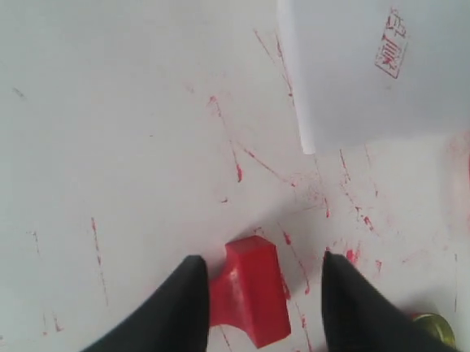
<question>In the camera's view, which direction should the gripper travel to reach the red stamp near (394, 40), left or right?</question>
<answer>Right</answer>
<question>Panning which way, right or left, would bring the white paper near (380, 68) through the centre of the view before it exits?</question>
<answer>Right</answer>
